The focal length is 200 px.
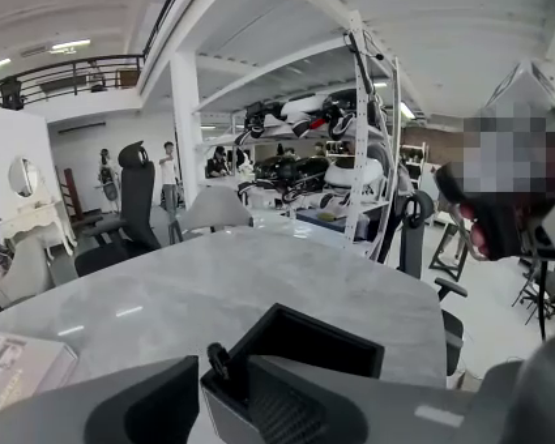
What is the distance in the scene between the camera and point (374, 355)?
116mm

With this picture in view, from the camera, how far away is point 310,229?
1923 millimetres

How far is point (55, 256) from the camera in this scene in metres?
1.696

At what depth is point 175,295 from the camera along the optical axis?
32.2cm

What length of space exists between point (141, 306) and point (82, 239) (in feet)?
11.908

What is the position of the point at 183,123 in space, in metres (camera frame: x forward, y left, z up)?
(2.210, 1.085, 1.278)

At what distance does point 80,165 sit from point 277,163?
17.080 feet

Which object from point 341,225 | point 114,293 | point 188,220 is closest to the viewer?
point 114,293

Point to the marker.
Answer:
(218, 362)

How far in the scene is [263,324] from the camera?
13.6 centimetres

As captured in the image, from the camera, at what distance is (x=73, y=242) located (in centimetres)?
201.3

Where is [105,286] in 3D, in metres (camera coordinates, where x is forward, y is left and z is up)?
(0.315, 0.381, -0.134)

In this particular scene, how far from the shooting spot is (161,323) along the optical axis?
249mm

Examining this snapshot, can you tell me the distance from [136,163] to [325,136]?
1185 millimetres

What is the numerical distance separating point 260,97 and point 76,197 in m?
4.305

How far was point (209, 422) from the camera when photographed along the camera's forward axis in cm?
13.2

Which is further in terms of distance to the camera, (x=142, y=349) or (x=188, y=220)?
(x=188, y=220)

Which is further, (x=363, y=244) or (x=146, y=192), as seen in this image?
(x=363, y=244)
